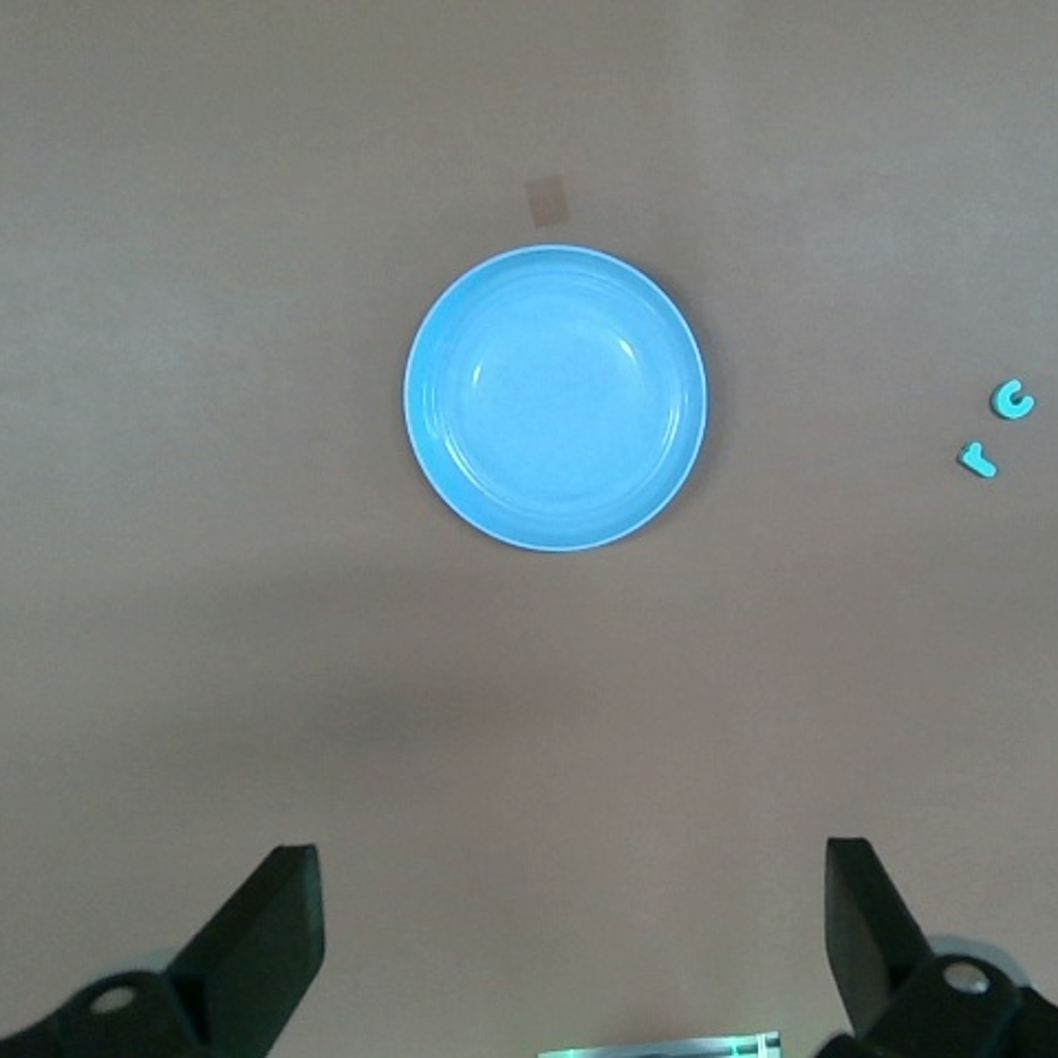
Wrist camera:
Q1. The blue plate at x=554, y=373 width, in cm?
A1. 19.7 centimetres

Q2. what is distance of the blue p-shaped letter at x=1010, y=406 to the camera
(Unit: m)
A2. 0.578 metres

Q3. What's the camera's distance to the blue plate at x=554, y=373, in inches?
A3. 22.6 inches

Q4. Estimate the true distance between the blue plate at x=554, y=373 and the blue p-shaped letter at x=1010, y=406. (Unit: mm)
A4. 310 millimetres

